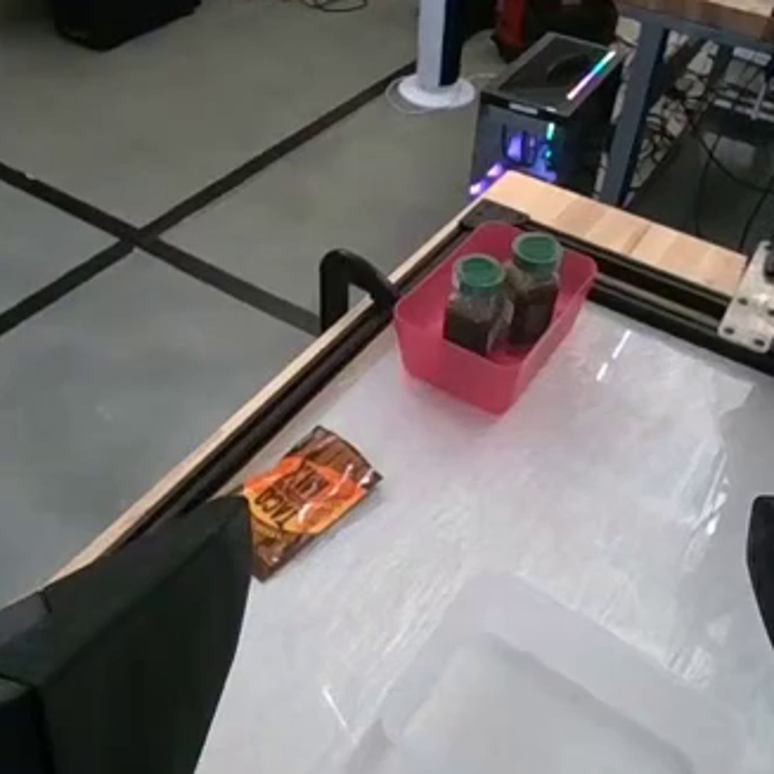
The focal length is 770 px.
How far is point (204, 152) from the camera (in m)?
2.618
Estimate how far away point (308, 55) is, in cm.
322.2
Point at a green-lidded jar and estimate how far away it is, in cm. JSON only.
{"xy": [476, 313], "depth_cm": 65.4}
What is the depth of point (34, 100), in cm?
279.8
